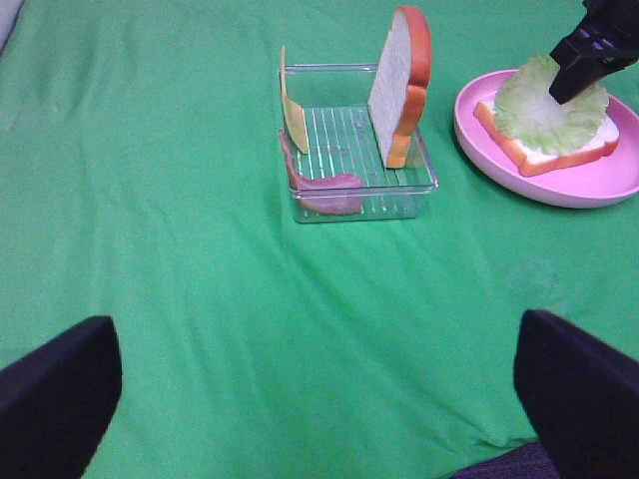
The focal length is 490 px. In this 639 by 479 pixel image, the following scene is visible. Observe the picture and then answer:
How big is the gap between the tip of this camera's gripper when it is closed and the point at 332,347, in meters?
0.269

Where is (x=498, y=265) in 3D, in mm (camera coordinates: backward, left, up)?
(-439, -160, -43)

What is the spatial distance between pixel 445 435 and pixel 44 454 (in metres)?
0.308

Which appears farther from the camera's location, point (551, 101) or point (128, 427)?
point (551, 101)

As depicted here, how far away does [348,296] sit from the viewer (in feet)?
1.346

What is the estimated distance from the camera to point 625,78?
64.3 centimetres

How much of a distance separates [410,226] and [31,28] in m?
0.548

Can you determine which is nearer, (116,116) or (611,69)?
(611,69)

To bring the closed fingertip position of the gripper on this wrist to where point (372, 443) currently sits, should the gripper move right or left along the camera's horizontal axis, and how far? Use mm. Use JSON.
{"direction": "right", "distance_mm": 38}

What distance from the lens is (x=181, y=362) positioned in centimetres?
36.6

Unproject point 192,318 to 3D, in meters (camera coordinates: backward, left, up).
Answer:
(-0.390, 0.099, -0.080)

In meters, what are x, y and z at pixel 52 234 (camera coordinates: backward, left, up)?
(-0.434, 0.232, -0.014)

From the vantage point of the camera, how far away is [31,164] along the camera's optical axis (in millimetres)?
486

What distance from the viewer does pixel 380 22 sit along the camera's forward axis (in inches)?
27.50

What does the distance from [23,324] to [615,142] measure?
0.572 m

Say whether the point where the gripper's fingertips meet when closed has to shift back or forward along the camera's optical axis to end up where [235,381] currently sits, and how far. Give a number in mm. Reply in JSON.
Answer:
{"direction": "forward", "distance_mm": 238}

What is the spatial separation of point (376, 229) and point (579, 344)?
1.182 feet

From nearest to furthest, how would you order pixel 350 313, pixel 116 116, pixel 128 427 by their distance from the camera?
pixel 128 427, pixel 350 313, pixel 116 116

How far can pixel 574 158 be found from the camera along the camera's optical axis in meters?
0.504

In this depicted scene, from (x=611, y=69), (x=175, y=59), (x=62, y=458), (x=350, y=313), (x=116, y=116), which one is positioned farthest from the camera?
(x=175, y=59)

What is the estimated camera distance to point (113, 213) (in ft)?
1.488

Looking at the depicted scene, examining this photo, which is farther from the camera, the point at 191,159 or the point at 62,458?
the point at 191,159

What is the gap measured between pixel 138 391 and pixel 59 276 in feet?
0.414

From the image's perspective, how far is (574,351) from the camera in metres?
0.098

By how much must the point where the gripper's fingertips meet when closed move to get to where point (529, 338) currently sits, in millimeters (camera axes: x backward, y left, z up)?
(6, -49, 4)

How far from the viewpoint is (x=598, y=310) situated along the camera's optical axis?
0.415 m

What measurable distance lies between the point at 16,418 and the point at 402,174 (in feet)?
1.488
